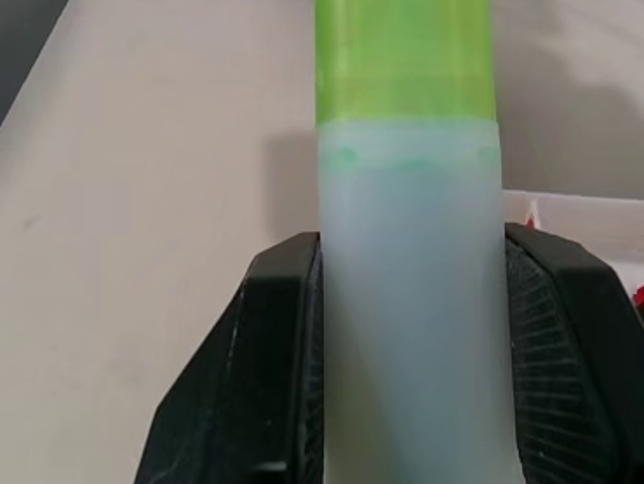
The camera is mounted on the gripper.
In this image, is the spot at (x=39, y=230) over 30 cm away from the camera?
No

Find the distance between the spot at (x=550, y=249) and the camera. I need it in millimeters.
82 mm

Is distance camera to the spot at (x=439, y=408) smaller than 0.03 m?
No

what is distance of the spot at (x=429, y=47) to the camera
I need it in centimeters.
9.0 cm

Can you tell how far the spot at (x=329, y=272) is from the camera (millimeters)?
88 mm

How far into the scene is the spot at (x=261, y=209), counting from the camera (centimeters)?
16.5 cm

